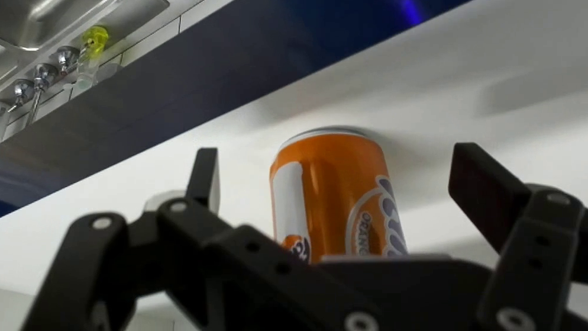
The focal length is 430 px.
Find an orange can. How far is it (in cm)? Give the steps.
Pixel: (335, 195)
Opposite edges: (271, 199), (392, 189)
Size in the image = sqrt((392 - 271)**2 + (199 - 189)**2) = 121 px
True size ~ 5.3 cm
Distance from the camera = focal length * true size / size in the image = 430 * 5.3 / 121 = 18.8 cm
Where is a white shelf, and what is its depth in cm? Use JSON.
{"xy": [65, 200], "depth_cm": 25.0}
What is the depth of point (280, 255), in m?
0.091
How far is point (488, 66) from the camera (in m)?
0.169
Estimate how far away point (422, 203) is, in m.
0.272
